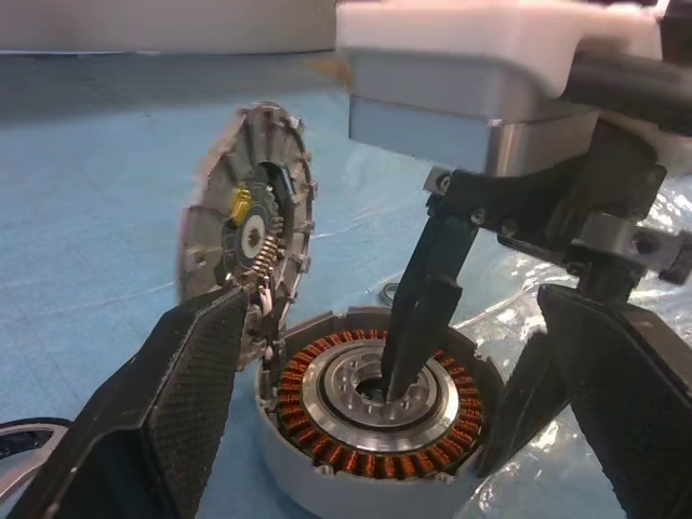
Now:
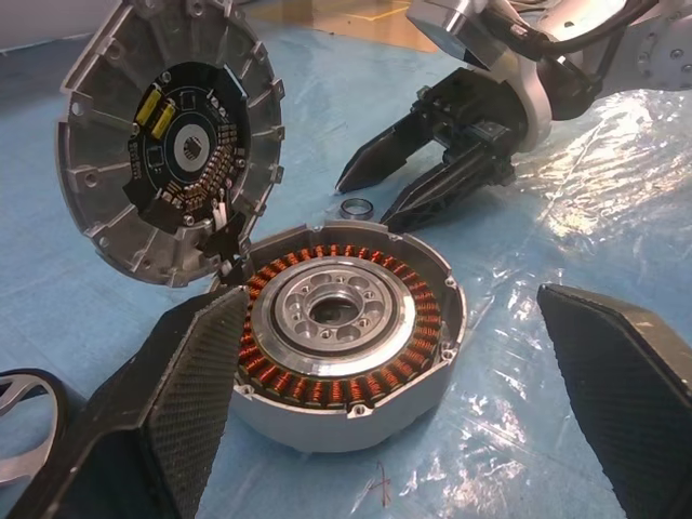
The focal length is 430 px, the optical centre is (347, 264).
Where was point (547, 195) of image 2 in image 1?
hidden
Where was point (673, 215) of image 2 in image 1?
out of view
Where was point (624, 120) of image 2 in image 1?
hidden
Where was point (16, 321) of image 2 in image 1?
[52, 347]
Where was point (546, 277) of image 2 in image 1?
hidden
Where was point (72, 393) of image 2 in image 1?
hidden
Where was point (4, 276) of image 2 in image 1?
[47, 294]
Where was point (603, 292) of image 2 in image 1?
hidden
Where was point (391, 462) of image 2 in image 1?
out of view
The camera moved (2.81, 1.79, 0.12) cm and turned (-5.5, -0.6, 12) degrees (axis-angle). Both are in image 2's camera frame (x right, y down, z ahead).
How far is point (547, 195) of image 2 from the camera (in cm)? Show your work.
In image 1: hidden, so can't triangulate
Depth: about 26.7 cm
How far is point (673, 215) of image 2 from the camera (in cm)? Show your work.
In image 1: out of view, so can't triangulate
Depth: about 24.9 cm
